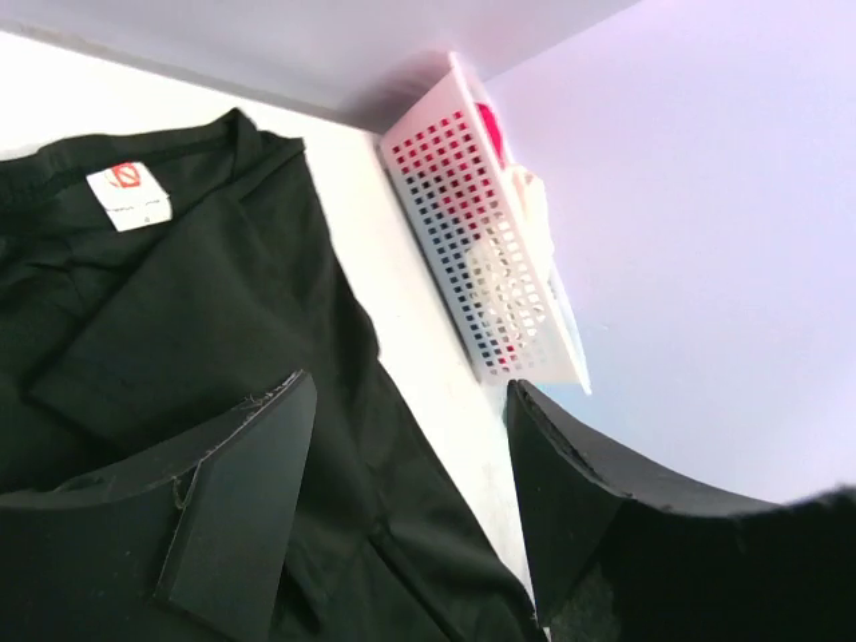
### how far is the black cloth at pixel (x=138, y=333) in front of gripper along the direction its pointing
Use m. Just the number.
0.030

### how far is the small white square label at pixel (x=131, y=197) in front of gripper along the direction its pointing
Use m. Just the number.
0.087

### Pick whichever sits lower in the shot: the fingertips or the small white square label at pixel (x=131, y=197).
the fingertips

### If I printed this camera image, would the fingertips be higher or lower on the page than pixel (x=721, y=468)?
higher

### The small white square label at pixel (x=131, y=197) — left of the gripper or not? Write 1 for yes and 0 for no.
1

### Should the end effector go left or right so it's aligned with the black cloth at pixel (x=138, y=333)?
left

